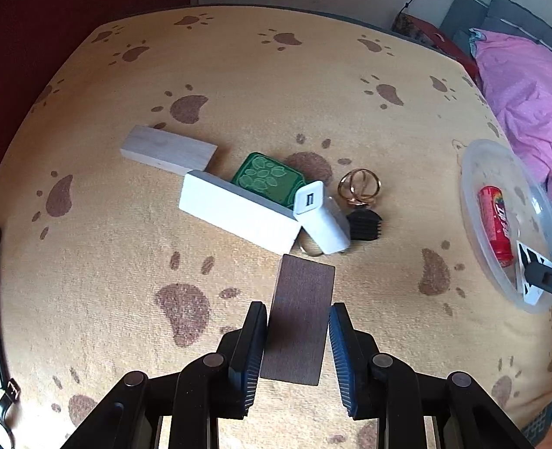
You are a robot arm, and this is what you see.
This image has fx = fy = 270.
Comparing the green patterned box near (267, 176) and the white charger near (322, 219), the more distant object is the green patterned box.
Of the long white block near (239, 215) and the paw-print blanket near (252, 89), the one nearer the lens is the long white block.
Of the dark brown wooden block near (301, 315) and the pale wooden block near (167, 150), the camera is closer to the dark brown wooden block.
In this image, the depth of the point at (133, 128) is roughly 0.214 m.
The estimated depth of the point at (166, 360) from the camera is 0.160 m.
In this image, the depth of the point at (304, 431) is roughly 0.149 m.
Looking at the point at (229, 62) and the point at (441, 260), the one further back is the point at (229, 62).
